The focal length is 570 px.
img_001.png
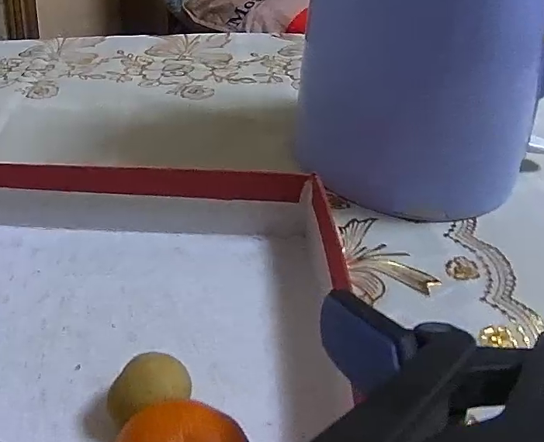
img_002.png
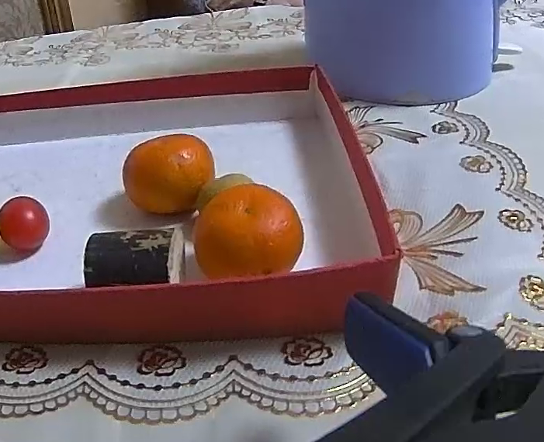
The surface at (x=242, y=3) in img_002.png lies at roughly 1048 mm from the camera.
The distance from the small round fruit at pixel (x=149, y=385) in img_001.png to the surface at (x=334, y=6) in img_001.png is 219 mm.
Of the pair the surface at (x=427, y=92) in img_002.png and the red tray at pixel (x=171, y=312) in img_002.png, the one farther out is the surface at (x=427, y=92) in img_002.png.
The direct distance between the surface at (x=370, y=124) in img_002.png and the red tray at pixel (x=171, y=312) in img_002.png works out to 208 mm.
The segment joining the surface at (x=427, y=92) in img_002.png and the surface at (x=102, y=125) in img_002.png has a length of 221 mm.
